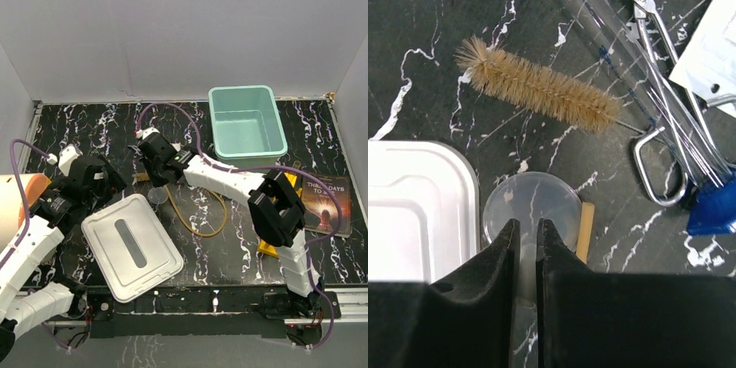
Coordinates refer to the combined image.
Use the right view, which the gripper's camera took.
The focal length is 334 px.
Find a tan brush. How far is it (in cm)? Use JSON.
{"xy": [539, 86], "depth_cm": 18.9}
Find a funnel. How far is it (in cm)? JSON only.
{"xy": [531, 205], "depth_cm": 22.3}
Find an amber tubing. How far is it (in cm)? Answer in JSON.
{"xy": [584, 231], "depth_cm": 22.2}
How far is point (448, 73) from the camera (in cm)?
21.0
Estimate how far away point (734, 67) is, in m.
0.195
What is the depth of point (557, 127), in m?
0.213
